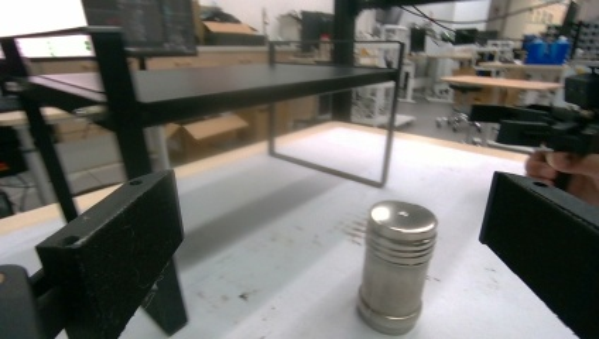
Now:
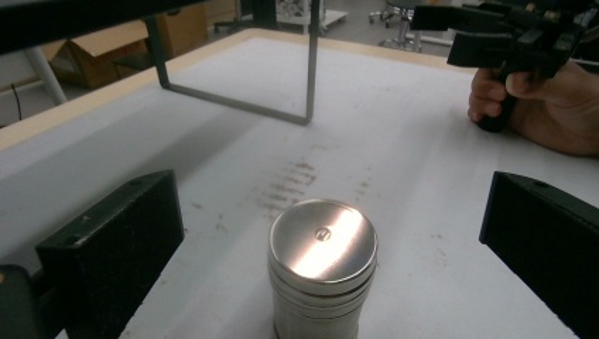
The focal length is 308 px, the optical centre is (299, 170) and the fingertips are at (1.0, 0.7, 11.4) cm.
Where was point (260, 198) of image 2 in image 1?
[345, 229]
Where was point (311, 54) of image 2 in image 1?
[388, 139]
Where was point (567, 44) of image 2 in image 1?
[593, 131]
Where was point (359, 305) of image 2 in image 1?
[424, 262]
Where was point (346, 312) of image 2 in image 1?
[416, 263]
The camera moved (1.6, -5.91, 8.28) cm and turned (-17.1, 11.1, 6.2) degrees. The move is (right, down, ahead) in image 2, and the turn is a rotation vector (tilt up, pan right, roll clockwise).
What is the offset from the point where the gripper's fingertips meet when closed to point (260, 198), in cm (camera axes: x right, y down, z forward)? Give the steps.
In image 1: (345, 229)
Lens distortion: small
Corrected for the turn = (345, 229) rotated by (17.1, -11.1, -6.2) degrees = (285, 134)
Parallax in y = 134 - 198 = -64 px
Pixels from centre = 134 - 170 = -36 px
Depth = (focal length * move down - pixels from centre * move ahead) / parallax = (308 * (-5.91) - (-36) * 8.28) / (-64) = (-1820.28 - (-298.08)) / (-64) = -1522.2 / (-64) = 23.8 cm
Right of the camera = (x - centre x) * depth / focal length = (260 - 299) * 23.8 / 308 = -3.0 cm
Down from the camera = (y - centre y) * depth / focal length = (198 - 170) * 23.8 / 308 = 2.2 cm
From the fingertips = (right, down, depth) - fingertips = (-3.0, 2.2, 23.8) - (1.0, 0.7, 11.4) = (-4.0, 1.5, 12.4) cm
Between the fingers? no
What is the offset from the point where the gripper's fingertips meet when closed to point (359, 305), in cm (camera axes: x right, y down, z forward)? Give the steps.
In image 1: (424, 262)
Lens distortion: small
Corrected for the turn = (424, 262) rotated by (17.1, -11.1, -6.2) degrees = (359, 155)
Parallax in y = 155 - 305 = -150 px
Pixels from centre = 155 - 170 = -15 px
Depth = (focal length * move down - pixels from centre * move ahead) / parallax = (308 * (-5.91) - (-15) * 8.28) / (-150) = (-1820.28 - (-124.2)) / (-150) = -1696.08 / (-150) = 11.3 cm
Right of the camera = (x - centre x) * depth / focal length = (359 - 299) * 11.3 / 308 = 2.2 cm
Down from the camera = (y - centre y) * depth / focal length = (305 - 170) * 11.3 / 308 = 5.0 cm
From the fingertips = (right, down, depth) - fingertips = (2.2, 5.0, 11.3) - (1.0, 0.7, 11.4) = (1.2, 4.3, -0.1) cm
Between the fingers? no
